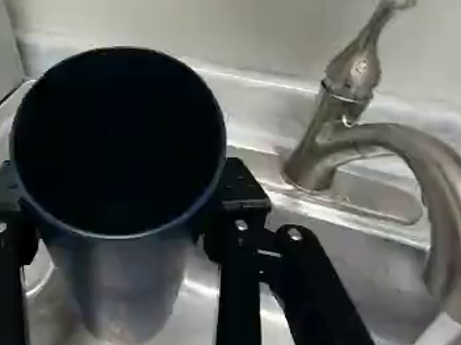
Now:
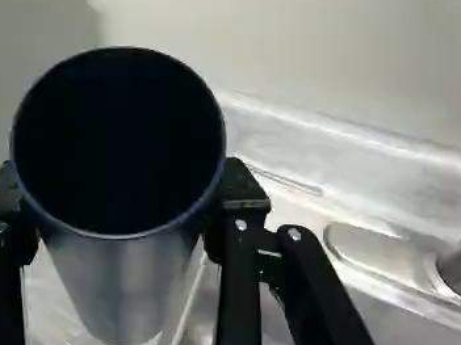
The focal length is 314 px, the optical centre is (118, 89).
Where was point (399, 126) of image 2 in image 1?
[258, 63]
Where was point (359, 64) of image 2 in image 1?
[219, 14]
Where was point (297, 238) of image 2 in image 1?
on the gripper
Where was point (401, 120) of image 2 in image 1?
[257, 57]
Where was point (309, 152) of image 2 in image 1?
hidden
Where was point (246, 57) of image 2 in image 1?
[138, 16]
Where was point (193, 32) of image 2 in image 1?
out of view
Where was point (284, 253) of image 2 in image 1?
on the gripper
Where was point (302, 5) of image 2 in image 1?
out of view
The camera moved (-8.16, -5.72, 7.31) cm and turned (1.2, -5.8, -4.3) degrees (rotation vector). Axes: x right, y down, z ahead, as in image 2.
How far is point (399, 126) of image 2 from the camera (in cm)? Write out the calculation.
Match in image 1: (258, 63)
Lens distortion: too large to triangulate
Depth ≈ 37.3 cm
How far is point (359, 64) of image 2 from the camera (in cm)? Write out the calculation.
Match in image 1: (219, 14)
Lens distortion: small
With the camera's turn undone = (219, 14) rotated by (-1.2, 5.8, 4.3) degrees = (260, 27)
Disparity in x = 260 − 359 = -99 px
Pixels from centre = 260 − 118 = 142 px
Depth = (focal length × move right − pixels from centre × move ahead) / disparity = (314 × (-8.16) − 142 × 7.31) / (-99) = (-2562.24 − 1038.02) / (-99) = -3600.26 / (-99) = 36.4 cm
